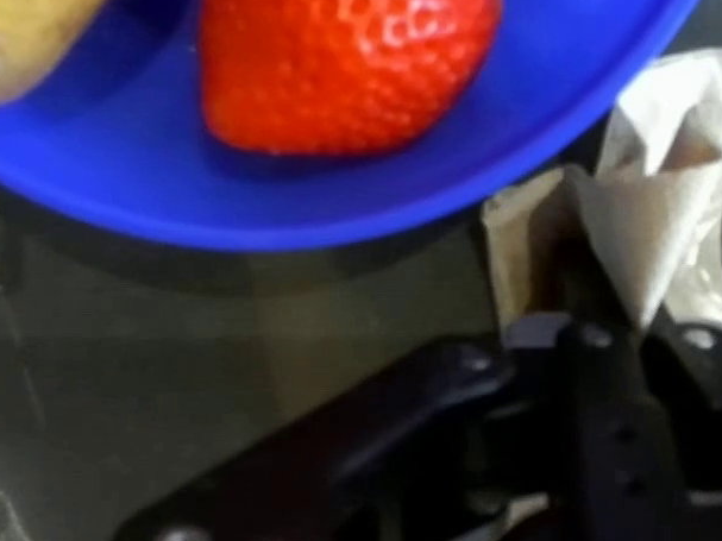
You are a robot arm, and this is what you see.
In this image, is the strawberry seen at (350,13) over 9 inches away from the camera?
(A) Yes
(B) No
B
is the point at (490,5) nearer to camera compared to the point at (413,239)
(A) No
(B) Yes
B
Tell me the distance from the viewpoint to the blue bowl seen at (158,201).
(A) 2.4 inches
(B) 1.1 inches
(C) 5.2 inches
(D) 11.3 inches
C
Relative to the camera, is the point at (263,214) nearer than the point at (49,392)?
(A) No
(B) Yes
B
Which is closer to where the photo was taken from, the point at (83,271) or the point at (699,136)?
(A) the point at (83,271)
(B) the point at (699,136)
B
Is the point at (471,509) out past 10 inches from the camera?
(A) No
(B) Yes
A
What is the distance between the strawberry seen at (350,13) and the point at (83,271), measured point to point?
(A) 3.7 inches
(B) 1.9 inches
A
